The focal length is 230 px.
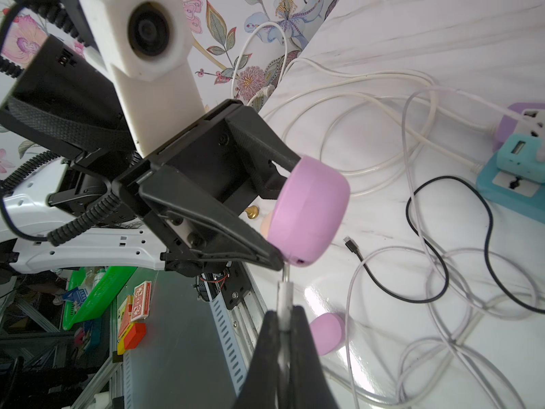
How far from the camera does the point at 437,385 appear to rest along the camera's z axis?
254 mm

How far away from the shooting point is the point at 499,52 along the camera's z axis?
0.30 meters

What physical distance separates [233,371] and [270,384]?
44.3cm

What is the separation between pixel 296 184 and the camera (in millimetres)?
92

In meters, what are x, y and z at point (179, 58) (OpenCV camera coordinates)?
(-0.045, -0.066, 0.109)

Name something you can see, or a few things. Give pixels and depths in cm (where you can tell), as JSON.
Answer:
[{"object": "white plug", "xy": [284, 300], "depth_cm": 9.1}, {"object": "lilac headset case", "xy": [310, 208], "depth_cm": 9.0}, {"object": "black cable", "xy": [349, 242]}, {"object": "small dark port", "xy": [299, 261], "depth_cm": 10.0}]

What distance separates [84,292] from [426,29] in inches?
46.06

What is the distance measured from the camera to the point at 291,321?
0.09 m

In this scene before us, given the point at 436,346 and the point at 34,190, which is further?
the point at 436,346

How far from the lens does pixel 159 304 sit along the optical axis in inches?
25.52

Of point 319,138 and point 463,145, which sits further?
point 319,138

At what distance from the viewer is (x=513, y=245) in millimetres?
245

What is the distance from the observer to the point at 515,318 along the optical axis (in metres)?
0.23

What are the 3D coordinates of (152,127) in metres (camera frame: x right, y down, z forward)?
(-0.070, -0.042, 0.133)

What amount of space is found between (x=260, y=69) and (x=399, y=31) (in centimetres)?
35.4

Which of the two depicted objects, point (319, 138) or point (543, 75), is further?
point (319, 138)

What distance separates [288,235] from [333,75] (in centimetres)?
48.8

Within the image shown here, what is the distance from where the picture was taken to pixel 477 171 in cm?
27.3
